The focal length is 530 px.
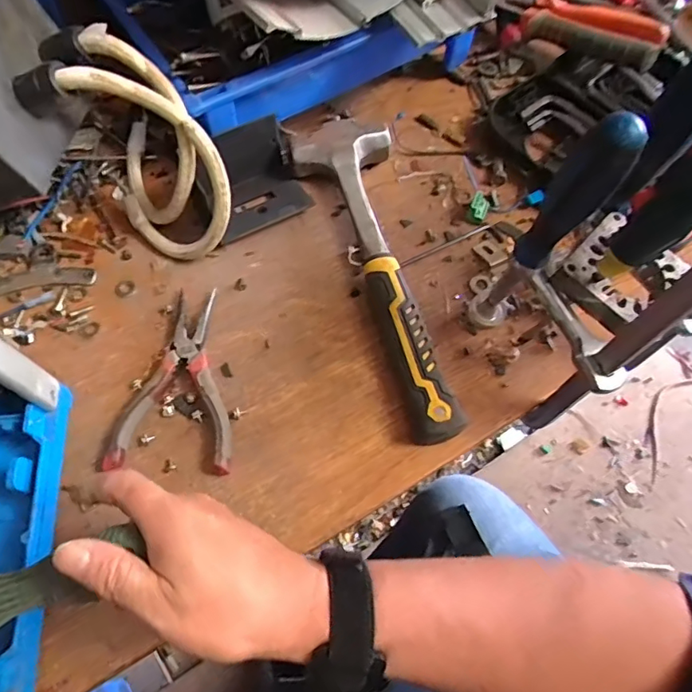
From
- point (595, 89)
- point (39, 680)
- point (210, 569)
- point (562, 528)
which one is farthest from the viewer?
point (562, 528)

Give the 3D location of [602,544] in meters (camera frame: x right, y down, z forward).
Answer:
(0.451, 0.352, 0.932)

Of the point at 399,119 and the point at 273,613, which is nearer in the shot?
the point at 273,613

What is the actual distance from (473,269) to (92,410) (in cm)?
32.8

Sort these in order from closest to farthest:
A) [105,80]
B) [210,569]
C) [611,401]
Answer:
[210,569], [105,80], [611,401]

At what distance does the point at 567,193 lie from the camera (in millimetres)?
312

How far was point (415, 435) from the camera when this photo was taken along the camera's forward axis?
38.0 cm

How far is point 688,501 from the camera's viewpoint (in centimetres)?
98.7

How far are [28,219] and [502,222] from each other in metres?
0.419

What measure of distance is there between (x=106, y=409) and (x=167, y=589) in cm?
19.8

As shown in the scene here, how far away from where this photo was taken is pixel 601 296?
1.106 feet

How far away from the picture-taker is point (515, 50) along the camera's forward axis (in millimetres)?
580

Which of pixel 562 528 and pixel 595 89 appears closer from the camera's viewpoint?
pixel 595 89

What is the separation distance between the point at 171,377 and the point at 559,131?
0.411 meters

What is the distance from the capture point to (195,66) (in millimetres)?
459

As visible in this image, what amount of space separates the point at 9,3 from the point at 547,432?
3.341 feet

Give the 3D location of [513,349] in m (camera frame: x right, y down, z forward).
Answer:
(0.132, 0.003, 0.422)

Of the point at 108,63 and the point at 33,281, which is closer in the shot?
the point at 108,63

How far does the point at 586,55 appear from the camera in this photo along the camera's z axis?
538 mm

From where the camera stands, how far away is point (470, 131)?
0.521 m

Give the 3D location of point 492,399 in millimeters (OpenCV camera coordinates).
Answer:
(112, 41, 406)

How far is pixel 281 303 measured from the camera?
1.460 ft

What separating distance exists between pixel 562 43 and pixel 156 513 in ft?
1.805
